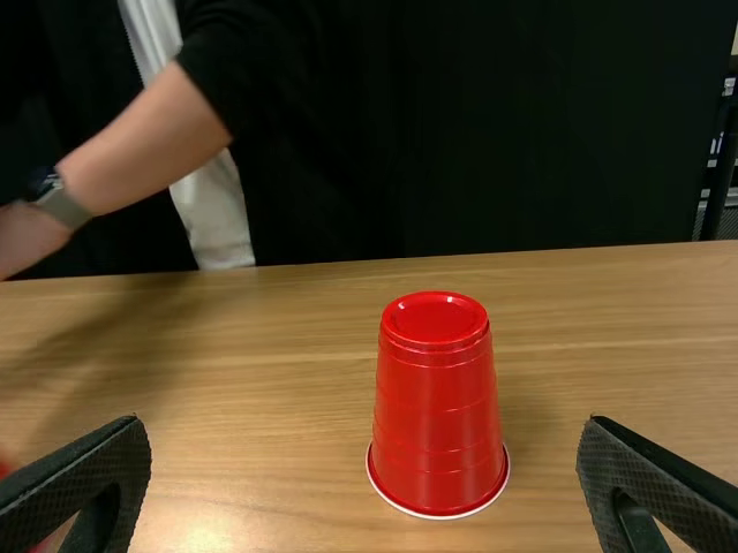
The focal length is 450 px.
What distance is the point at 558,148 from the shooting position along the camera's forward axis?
767 mm

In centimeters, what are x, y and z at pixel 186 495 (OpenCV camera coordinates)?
(-11.8, 14.7, 29.9)

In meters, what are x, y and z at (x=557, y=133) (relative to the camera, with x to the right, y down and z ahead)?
(0.333, -0.248, 0.756)

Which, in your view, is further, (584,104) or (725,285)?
(584,104)

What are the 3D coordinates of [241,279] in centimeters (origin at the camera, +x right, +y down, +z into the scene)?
(-16.6, 0.1, 62.1)

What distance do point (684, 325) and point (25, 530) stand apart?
50.8 cm

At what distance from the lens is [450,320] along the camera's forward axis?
0.257 m

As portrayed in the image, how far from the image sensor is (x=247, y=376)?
0.415 meters

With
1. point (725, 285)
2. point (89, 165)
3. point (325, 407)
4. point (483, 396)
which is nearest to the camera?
point (483, 396)

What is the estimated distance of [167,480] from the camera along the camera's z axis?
31.2 cm

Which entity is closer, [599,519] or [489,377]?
[599,519]

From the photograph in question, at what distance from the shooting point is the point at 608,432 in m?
0.083

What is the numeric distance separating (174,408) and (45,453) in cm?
9.8

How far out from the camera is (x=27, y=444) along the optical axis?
1.176ft

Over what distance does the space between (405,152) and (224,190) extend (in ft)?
0.889

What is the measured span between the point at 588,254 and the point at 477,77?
312mm

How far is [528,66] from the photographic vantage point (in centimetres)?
69.9

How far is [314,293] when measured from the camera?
1.843 ft

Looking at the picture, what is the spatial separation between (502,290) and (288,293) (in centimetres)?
26.0

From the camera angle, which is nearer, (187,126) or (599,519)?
(599,519)

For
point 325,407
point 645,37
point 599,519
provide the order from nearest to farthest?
point 599,519 < point 325,407 < point 645,37

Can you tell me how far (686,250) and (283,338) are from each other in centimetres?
52.2

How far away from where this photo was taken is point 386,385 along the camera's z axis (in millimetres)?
261
